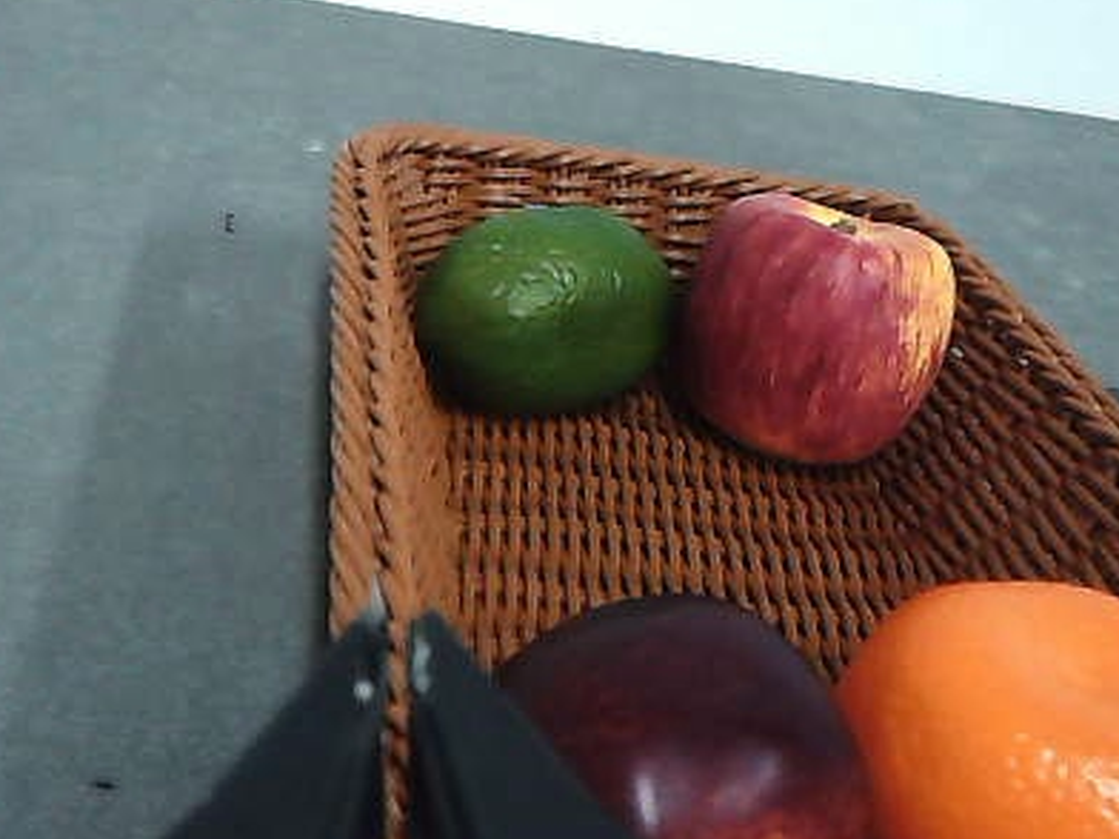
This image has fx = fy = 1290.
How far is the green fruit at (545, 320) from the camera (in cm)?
35.7
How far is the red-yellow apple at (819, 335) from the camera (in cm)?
33.6
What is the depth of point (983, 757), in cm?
21.6
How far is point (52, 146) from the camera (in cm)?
50.4
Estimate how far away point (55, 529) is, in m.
0.316
